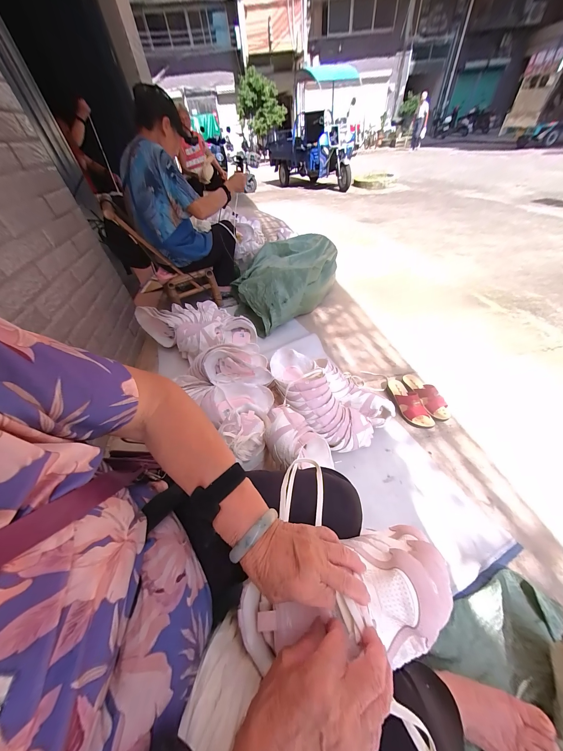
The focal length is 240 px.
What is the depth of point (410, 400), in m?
0.873
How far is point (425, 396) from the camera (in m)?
0.899
